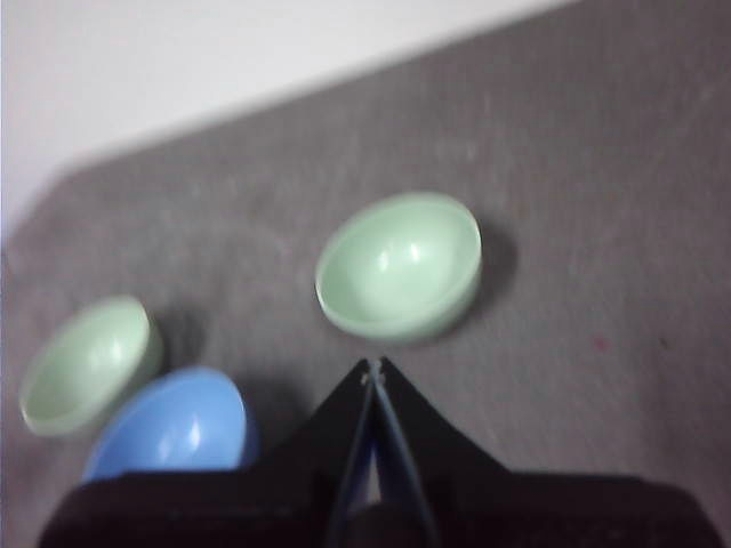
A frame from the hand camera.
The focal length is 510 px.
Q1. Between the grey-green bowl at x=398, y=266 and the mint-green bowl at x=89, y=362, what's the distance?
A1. Roughly 337 millimeters

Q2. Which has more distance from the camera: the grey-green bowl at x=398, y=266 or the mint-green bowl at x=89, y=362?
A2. The mint-green bowl

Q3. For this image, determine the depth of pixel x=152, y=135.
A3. Roughly 890 millimeters

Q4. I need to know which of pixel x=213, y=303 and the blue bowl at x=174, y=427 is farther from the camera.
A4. Pixel x=213, y=303

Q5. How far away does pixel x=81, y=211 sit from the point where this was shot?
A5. Roughly 815 millimeters

